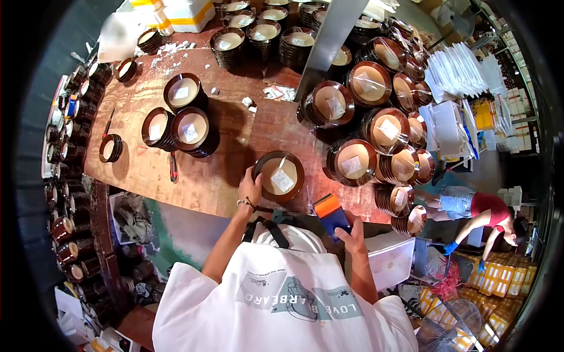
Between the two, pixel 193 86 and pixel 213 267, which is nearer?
pixel 213 267

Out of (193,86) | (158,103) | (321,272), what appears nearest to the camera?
(321,272)

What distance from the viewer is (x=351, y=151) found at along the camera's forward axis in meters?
0.596

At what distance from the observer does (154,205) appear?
4.554 feet

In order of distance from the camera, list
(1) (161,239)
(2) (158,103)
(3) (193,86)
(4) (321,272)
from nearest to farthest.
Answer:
(4) (321,272), (3) (193,86), (2) (158,103), (1) (161,239)

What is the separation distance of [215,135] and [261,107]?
9.55 inches

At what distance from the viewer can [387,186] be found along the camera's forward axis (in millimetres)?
731

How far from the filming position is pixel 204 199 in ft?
2.578

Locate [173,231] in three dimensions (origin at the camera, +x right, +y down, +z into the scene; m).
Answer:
(-1.126, 0.522, 1.411)

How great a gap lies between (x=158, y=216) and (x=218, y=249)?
56.74 inches

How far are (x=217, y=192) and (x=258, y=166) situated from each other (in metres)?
0.337

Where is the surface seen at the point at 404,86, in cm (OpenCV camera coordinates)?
(45.9, -36.8, 55.2)

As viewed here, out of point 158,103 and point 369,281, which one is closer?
point 369,281

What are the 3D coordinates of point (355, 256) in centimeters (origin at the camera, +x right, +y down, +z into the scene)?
(17.2, 21.0, 42.7)

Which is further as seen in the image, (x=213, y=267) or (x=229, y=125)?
(x=229, y=125)

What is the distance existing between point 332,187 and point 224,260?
0.578 metres

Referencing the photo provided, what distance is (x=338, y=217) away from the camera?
0.412 m

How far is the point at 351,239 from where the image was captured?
1.354 feet

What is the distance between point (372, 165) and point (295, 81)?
1.842 feet

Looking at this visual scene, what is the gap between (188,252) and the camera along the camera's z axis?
1448 mm

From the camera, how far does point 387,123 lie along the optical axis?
54.9cm

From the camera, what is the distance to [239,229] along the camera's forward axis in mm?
488

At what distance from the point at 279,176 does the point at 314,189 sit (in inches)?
10.33
